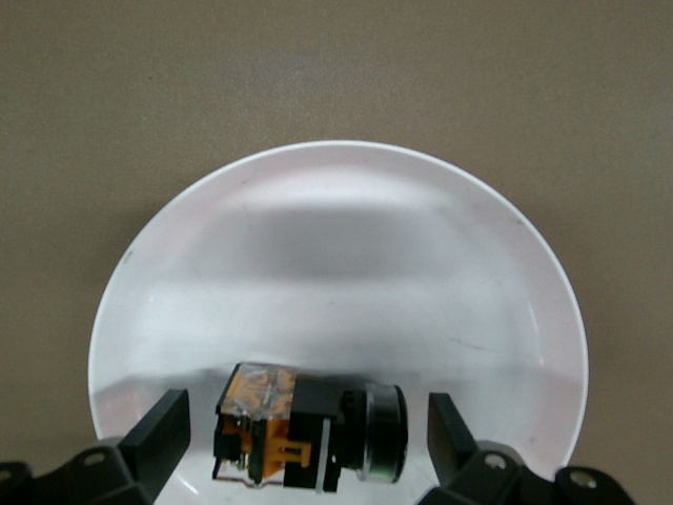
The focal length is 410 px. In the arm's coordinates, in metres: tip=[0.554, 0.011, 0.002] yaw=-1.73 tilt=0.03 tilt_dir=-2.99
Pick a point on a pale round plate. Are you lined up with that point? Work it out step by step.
Pale round plate: pixel (359, 258)
Spot straight below the gripper: (312, 402)
Offset right in the image ≈ 0.019 m
Offset up in the image ≈ 0.058 m
Image right, in the arm's axes = (cos(yaw), sin(yaw)) = (cos(-1.73), sin(-1.73)) = (-0.159, -0.987)
Image up, in the arm's axes = (-sin(yaw), cos(yaw)) = (0.987, -0.159)
Move = offset right × image right + offset up × image up = 0.019 × (-0.159, -0.987) + 0.058 × (0.987, -0.159) = (0.054, -0.028) m
New position = tip + move = (0.554, 0.011) + (0.054, -0.028) = (0.608, -0.017) m
Length of the move = √(0.054² + (-0.028)²) = 0.061 m
Lined up (within 0.02 m)? 0.061 ≥ 0.02, so no
